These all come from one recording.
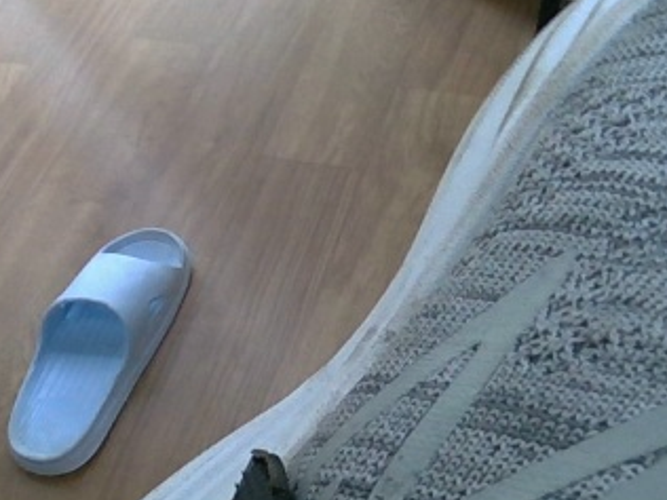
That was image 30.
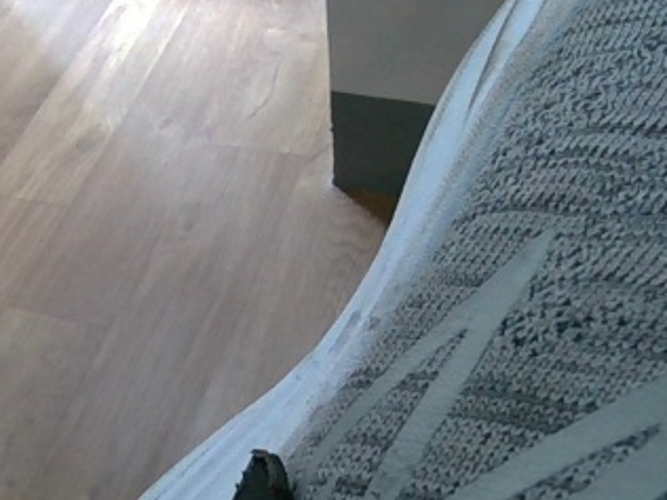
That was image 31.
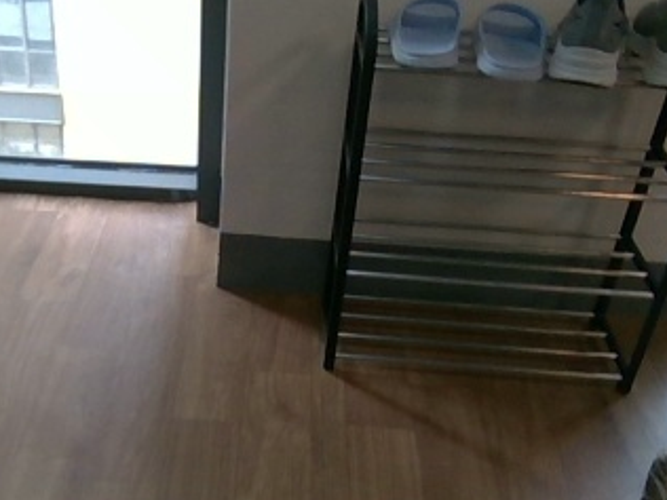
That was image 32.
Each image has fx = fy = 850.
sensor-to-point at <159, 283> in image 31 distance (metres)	0.792
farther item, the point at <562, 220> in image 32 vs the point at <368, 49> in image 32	point at <562, 220> in image 32
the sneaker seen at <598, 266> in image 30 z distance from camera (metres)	0.103
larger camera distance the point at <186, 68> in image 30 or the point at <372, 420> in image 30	point at <186, 68> in image 30
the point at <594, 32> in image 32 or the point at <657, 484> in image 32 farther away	point at <594, 32> in image 32
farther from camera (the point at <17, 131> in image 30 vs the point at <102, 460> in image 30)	point at <17, 131> in image 30
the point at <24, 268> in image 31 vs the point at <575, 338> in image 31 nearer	point at <575, 338> in image 31
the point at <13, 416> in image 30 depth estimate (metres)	0.616
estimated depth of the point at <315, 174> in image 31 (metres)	0.877
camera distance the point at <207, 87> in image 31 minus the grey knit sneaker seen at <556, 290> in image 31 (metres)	0.898
